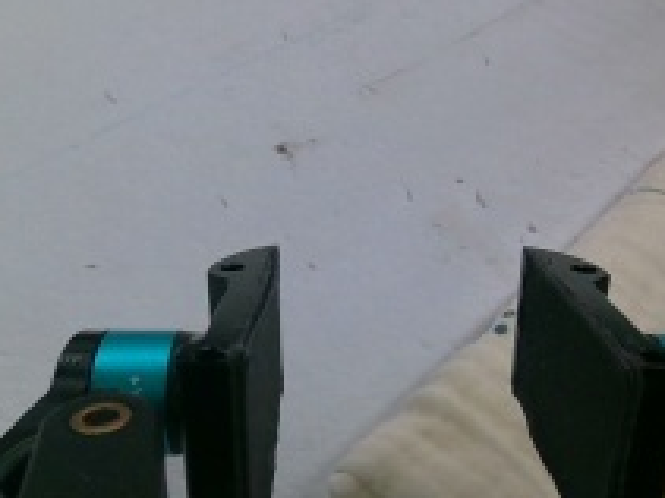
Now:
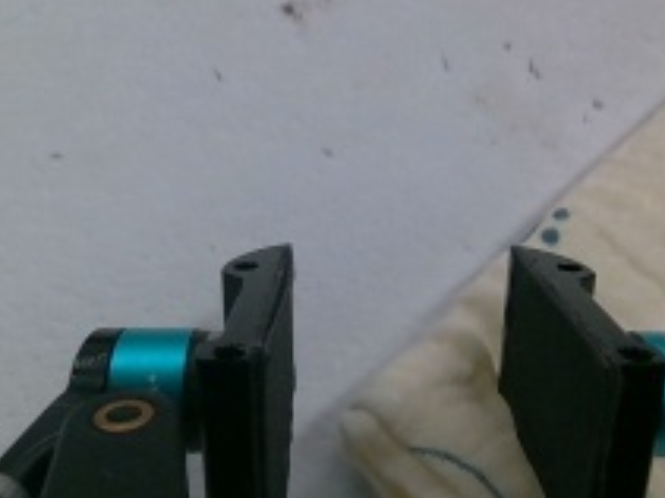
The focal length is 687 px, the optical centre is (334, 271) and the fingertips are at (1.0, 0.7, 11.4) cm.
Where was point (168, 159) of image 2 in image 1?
[182, 270]
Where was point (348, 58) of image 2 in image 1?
[329, 189]
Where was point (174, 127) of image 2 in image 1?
[187, 244]
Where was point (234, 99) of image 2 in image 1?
[236, 222]
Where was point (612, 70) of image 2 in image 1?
[545, 201]
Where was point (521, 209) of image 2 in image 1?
[470, 314]
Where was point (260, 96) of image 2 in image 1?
[257, 219]
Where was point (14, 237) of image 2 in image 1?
[56, 332]
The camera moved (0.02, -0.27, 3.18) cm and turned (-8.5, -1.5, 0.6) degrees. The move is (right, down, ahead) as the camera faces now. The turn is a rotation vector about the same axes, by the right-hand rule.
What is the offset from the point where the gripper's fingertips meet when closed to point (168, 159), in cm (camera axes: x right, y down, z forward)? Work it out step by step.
Match in image 1: (182, 270)
Lens distortion: small
Without the rotation = (182, 270) rotated by (8.5, 1.5, -0.6) degrees = (199, 169)
Shift in x = 199 − 168 = 31 px
Pixels from centre = 199 − 334 = -135 px
Depth = (focal length × move right − pixels from centre × move ahead) / shift = (687 × 0.02 − (-135) × 3.18) / 31 = (13.74 − (-429.3)) / 31 = 443.04 / 31 = 14.3 cm
Right of the camera = (x − centre x) × depth / focal length = (168 − 334) × 14.3 / 687 = -3.5 cm
Down from the camera = (y − centre y) × depth / focal length = (159 − 271) × 14.3 / 687 = -2.3 cm
From the fingertips = (right, down, depth) − fingertips = (-3.5, -2.3, 14.3) − (1.0, 0.7, 11.4) = (-4.5, -3.0, 2.9) cm
Between the fingers? no
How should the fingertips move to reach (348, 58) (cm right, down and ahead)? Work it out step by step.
Match in image 1: (329, 189)
Lens distortion: small
Without the rotation = (329, 189) rotated by (8.5, 1.5, -0.6) degrees = (346, 83)
Shift in y = 83 − 58 = 25 px
Pixels from centre = 83 − 271 = -188 px
Depth = (focal length × move down − pixels from centre × move ahead) / shift = (687 × (-0.27) − (-188) × 3.18) / 25 = (-185.49 − (-597.84)) / 25 = 412.35 / 25 = 16.5 cm
Right of the camera = (x − centre x) × depth / focal length = (348 − 334) × 16.5 / 687 = 0.3 cm
Down from the camera = (y − centre y) × depth / focal length = (58 − 271) × 16.5 / 687 = -5.1 cm
From the fingertips = (right, down, depth) − fingertips = (0.3, -5.1, 16.5) − (1.0, 0.7, 11.4) = (-0.7, -5.8, 5.1) cm
Between the fingers? no
